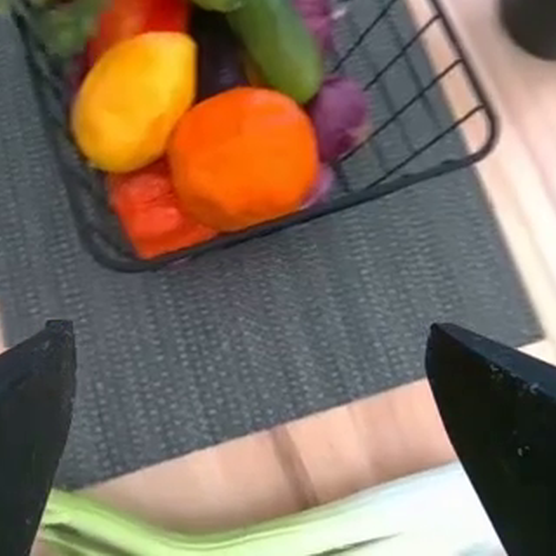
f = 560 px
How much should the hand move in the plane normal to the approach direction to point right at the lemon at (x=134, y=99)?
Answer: Left: 2 in, up: 1 in.
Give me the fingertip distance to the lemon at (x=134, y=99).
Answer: ~8 in.
